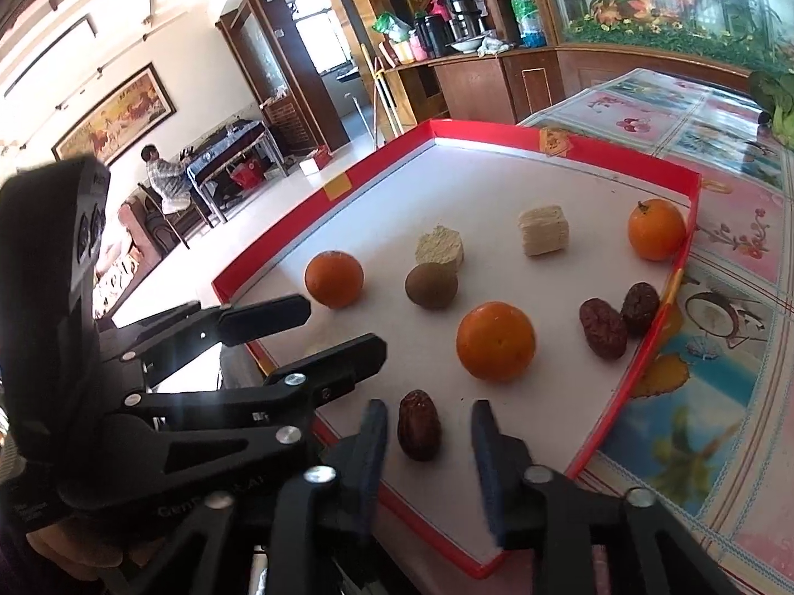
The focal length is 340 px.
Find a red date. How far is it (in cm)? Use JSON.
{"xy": [418, 430], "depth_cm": 12.4}
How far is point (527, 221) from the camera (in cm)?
16.9
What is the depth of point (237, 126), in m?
2.978
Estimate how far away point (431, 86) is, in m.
1.767
